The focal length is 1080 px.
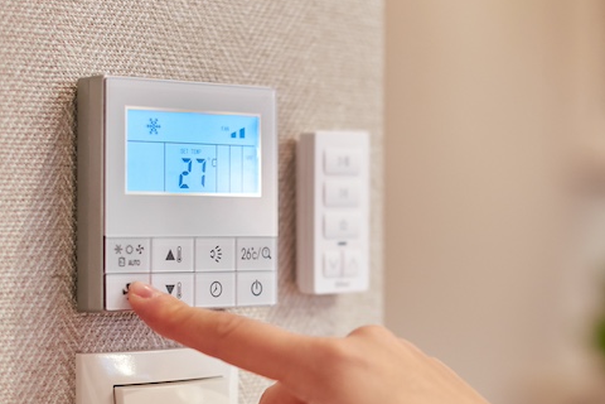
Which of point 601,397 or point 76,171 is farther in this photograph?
point 601,397

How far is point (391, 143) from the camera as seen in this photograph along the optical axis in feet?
11.1

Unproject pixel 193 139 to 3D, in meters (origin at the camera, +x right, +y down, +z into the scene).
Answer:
(-0.06, -0.03, 0.60)

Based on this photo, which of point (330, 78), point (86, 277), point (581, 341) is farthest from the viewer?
point (581, 341)

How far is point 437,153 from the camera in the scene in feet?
11.1

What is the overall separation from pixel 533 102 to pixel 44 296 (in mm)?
3448

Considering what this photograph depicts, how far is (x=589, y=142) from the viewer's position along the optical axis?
13.0ft

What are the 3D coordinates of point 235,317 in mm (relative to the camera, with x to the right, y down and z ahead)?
(-32, 55, 515)

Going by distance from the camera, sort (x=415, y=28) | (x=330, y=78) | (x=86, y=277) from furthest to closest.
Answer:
1. (x=415, y=28)
2. (x=330, y=78)
3. (x=86, y=277)

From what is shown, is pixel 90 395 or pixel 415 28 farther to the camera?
pixel 415 28

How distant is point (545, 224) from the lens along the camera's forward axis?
389cm

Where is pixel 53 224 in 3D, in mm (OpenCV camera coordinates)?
(-128, 12, 569)

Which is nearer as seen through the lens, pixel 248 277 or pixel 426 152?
pixel 248 277

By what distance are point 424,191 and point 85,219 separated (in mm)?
2835

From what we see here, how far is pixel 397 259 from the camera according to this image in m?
3.32

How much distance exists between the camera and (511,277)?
3676 mm

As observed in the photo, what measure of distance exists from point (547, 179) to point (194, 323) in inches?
138

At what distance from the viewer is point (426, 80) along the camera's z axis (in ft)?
11.0

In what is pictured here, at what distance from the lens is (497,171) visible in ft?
11.9

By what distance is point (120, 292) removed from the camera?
22.2 inches

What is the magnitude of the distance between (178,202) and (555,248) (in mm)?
3532

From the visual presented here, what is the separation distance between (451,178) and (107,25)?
9.50 ft

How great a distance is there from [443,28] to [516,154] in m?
0.58
